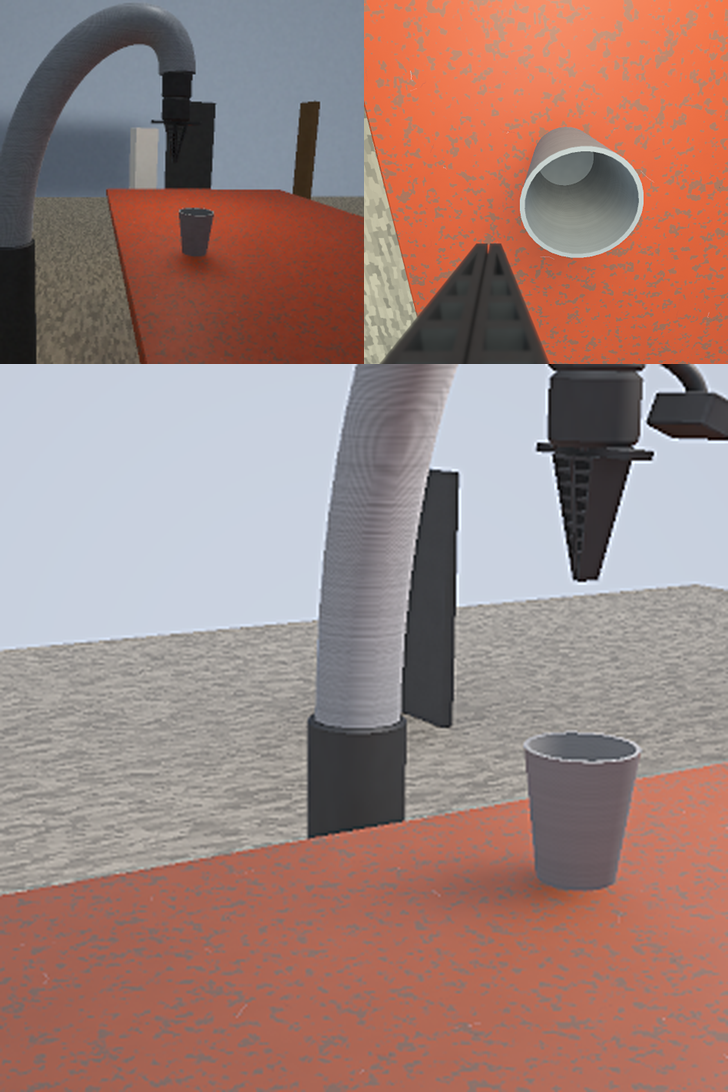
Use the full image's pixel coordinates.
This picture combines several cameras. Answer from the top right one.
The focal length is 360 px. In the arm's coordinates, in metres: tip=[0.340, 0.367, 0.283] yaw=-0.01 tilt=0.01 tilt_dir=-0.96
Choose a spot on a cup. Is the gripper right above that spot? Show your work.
Cup: at (579, 195)
Going straight down, the gripper lands at: (508, 122)
Gap right in the picture ≈ 0.058 m
Gap up in the picture ≈ -0.053 m
Picture right, in the arm's axes = (cos(yaw), sin(yaw)) = (cos(-0.01), sin(-0.01)) = (1.000, -0.010)
Picture up, in the arm's axes = (-sin(yaw), cos(yaw)) = (0.010, 1.000)
Move = gap right * picture right + gap up * picture up = 0.058 * (1.000, -0.010) + (-0.053) * (0.010, 1.000) = (0.057, -0.054) m
Target = tip + move = (0.340, 0.367) + (0.057, -0.054) = (0.397, 0.313) m
Length of the move = sqrt(0.057^2 + (-0.054)^2) = 0.079 m
Lined up (within 0.02 m)? 0.079 >= 0.02, so no
